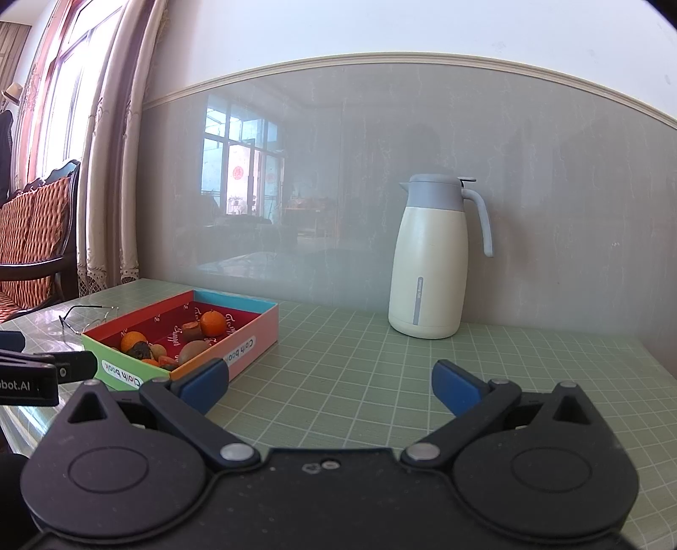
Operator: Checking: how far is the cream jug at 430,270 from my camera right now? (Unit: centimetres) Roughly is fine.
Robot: 47
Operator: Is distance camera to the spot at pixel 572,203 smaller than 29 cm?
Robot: No.
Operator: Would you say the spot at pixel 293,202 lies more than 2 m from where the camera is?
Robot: No.
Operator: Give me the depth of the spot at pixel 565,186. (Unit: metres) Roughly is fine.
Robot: 0.47
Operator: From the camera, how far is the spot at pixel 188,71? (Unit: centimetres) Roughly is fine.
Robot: 69
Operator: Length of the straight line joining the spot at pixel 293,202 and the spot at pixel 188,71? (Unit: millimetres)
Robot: 560
